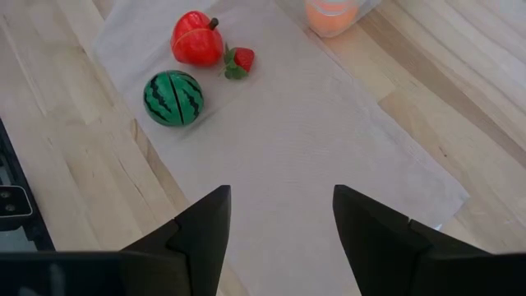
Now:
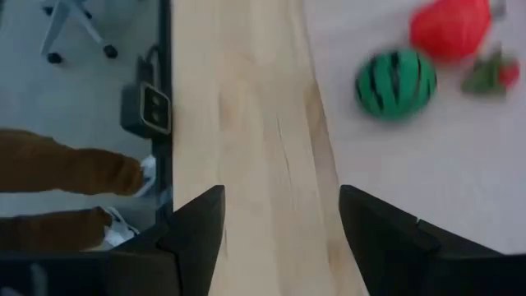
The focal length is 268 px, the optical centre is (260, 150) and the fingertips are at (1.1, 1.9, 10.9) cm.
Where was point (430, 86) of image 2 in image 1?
[188, 92]
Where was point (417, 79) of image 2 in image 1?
[173, 91]
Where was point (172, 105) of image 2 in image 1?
[30, 190]
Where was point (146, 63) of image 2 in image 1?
out of view
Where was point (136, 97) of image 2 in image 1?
out of view
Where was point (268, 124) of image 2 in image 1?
[113, 166]
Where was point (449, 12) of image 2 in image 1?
[183, 34]
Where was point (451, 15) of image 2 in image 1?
[185, 35]
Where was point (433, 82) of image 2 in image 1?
[191, 88]
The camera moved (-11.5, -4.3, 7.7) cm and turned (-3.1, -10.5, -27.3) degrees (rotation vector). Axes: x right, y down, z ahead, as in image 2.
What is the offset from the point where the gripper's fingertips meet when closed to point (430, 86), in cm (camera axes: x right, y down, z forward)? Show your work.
In image 1: (188, 92)
Lens distortion: small
Without the rotation = (188, 92) rotated by (3.1, 10.5, 27.3) degrees = (274, 63)
Disparity in x = 274 - 430 = -156 px
Pixels from centre = 274 - 260 = 14 px
Depth = (focal length * move right - pixels from centre * move ahead) / disparity = (268 * (-11.5) - 14 * 7.7) / (-156) = (-3082 - 107.8) / (-156) = -3189.8 / (-156) = 20.4 cm
Right of the camera ≈ 13.1 cm
Down from the camera ≈ -4.9 cm
From the fingertips = (right, down, depth) - fingertips = (13.1, -4.9, 20.4) - (1.1, 1.9, 10.9) = (12.0, -6.8, 9.5) cm
Is that point where the fingertips would close? no
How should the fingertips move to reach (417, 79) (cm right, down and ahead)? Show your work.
In image 1: (173, 91)
Lens distortion: small
Without the rotation = (173, 91) rotated by (3.1, 10.5, 27.3) degrees = (261, 56)
Disparity in x = 261 - 417 = -156 px
Pixels from centre = 261 - 260 = 1 px
Depth = (focal length * move right - pixels from centre * move ahead) / disparity = (268 * (-11.5) - 1 * 7.7) / (-156) = (-3082 - 7.7) / (-156) = -3089.7 / (-156) = 19.8 cm
Right of the camera = (x - centre x) * depth / focal length = (417 - 260) * 19.8 / 268 = 11.6 cm
Down from the camera = (y - centre y) * depth / focal length = (79 - 150) * 19.8 / 268 = -5.2 cm
From the fingertips = (right, down, depth) - fingertips = (11.6, -5.2, 19.8) - (1.1, 1.9, 10.9) = (10.5, -7.1, 8.9) cm
Is that point where the fingertips would close? no
